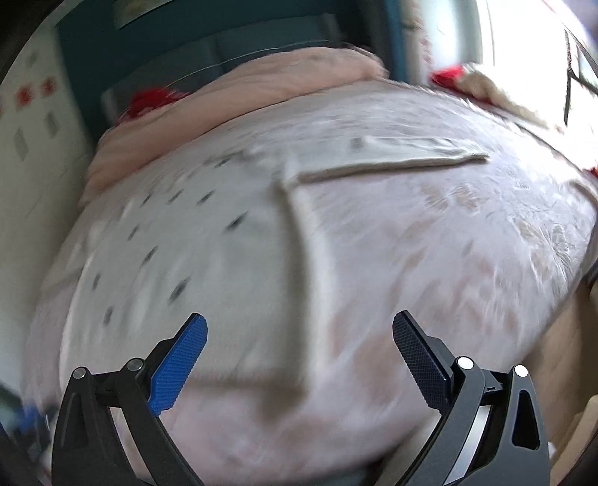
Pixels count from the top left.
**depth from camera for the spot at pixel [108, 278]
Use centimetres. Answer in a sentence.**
The depth of the spot at pixel [108, 278] is 30.5 cm.

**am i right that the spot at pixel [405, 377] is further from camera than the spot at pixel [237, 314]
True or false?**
False

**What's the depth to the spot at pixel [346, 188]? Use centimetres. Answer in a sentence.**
The spot at pixel [346, 188] lies at roughly 33.4 cm from the camera.

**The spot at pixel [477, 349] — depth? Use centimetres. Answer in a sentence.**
The z-distance from the camera to the spot at pixel [477, 349] is 14.3 cm.

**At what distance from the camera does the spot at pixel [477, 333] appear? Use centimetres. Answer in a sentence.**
The spot at pixel [477, 333] is at a depth of 15.2 cm.

